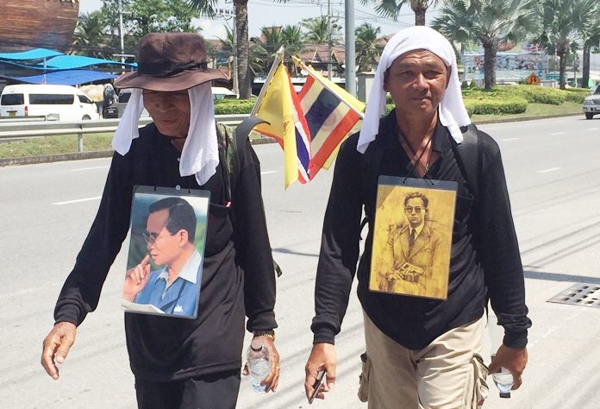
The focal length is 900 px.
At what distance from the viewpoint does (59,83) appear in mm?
41250

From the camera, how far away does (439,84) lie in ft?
9.04

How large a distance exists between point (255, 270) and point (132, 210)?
0.43m

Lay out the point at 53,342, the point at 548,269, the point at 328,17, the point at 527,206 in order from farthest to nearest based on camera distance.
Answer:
the point at 328,17 → the point at 527,206 → the point at 548,269 → the point at 53,342

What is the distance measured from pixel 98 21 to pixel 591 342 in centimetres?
7217

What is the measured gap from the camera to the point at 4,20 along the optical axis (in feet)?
134

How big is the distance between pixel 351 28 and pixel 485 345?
16616mm

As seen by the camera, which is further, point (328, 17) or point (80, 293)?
point (328, 17)

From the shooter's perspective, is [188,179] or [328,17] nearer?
[188,179]

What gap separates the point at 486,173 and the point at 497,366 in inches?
25.0

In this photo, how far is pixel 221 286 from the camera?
9.11 feet

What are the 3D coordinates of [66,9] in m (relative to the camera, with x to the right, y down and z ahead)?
(-11.03, -9.24, 42.78)

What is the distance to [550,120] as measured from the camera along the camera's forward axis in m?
36.6

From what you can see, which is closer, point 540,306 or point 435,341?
point 435,341

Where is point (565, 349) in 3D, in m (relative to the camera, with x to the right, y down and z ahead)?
(1.58, 0.87, 5.40)

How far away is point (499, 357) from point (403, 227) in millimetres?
538

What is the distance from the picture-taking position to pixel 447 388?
2.73m

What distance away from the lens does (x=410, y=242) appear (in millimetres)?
2807

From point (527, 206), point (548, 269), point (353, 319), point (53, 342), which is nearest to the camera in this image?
point (53, 342)

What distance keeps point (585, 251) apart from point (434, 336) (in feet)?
20.1

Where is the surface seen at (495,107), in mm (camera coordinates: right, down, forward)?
(8035, -3991, 37219)

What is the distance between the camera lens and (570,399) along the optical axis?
458 centimetres

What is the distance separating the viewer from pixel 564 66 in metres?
62.2
